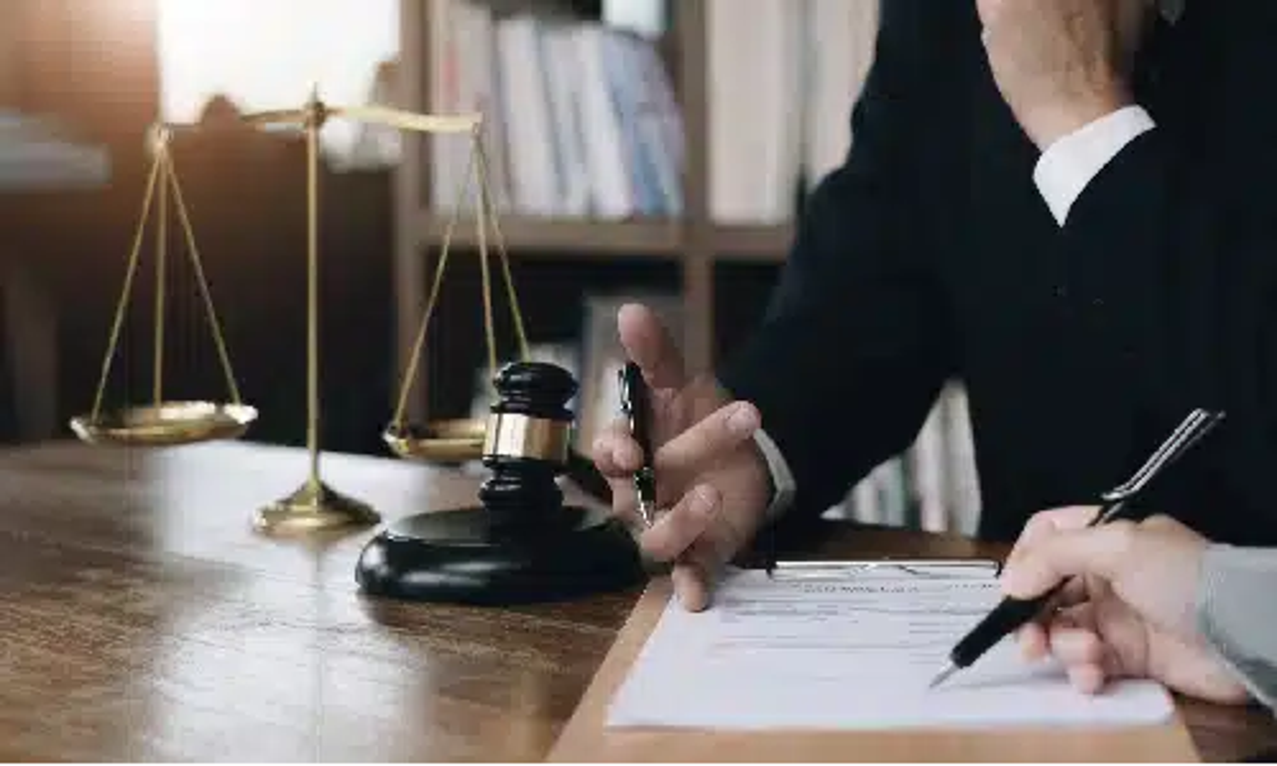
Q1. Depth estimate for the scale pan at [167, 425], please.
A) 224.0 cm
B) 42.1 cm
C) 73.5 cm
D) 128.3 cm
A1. D

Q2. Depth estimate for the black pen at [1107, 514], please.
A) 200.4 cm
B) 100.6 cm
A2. B

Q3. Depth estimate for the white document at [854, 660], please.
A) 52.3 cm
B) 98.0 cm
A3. B

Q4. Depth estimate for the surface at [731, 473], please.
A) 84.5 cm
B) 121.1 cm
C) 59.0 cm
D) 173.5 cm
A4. B

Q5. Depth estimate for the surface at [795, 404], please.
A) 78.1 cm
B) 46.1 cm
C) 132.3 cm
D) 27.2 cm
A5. C

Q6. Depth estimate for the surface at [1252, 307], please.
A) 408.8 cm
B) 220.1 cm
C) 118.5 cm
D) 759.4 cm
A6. C

